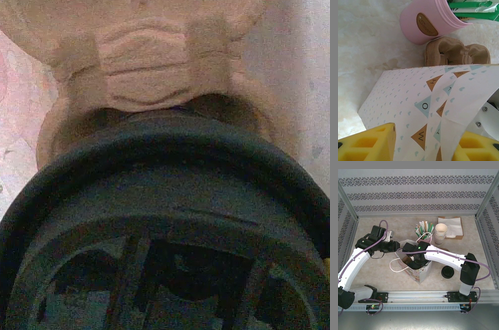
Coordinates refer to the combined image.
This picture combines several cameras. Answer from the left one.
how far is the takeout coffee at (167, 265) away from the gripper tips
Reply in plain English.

The takeout coffee at (167, 265) lies roughly 2.0 centimeters from the fingertips.

